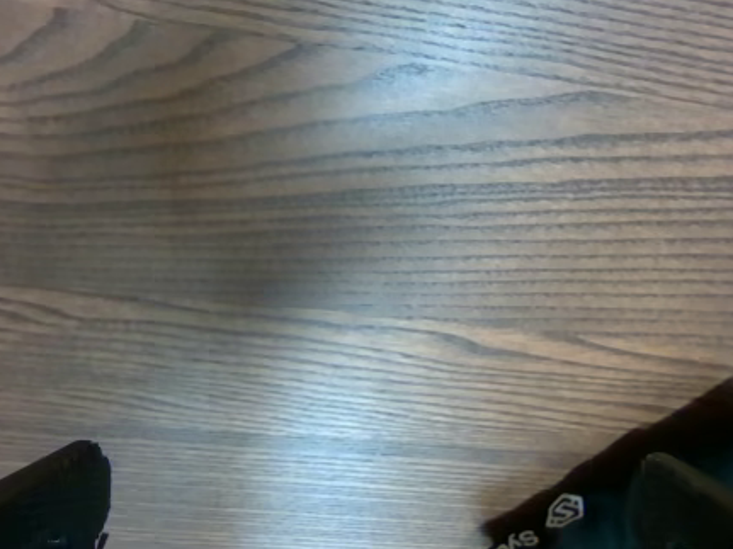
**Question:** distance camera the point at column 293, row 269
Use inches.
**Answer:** 10.4

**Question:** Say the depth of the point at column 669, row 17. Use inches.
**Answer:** 9.4

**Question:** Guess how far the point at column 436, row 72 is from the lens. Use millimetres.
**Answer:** 239

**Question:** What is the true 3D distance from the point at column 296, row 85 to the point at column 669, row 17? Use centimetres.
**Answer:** 16.6

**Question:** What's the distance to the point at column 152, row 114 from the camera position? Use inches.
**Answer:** 9.3

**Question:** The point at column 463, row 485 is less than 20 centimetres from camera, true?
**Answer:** No

